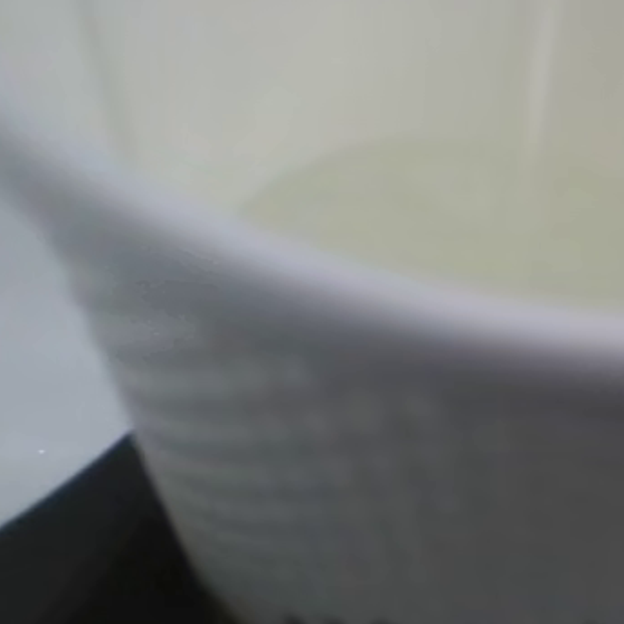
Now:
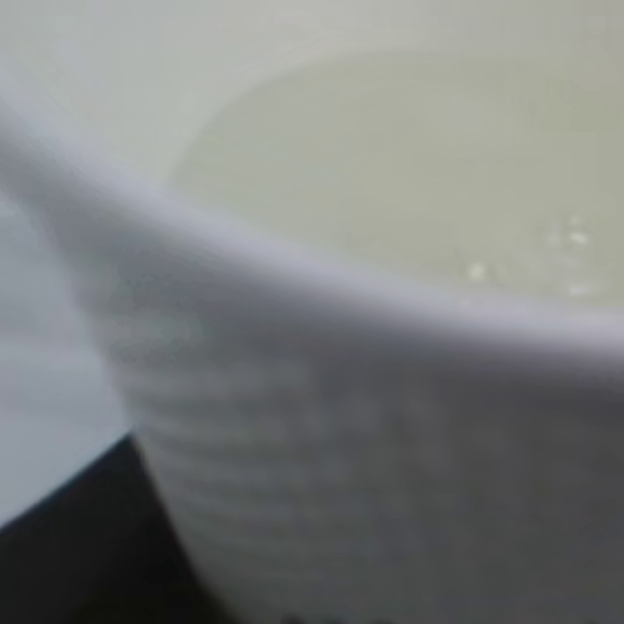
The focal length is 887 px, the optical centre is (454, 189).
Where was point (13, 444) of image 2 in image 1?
out of view
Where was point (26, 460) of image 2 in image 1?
out of view
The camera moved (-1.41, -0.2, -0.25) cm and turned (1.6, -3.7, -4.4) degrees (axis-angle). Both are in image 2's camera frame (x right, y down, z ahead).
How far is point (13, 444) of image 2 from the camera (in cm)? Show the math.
In image 1: out of view, so can't triangulate
Estimated depth ≈ 21.0 cm
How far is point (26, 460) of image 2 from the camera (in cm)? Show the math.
In image 1: out of view, so can't triangulate
Estimated depth ≈ 20.7 cm
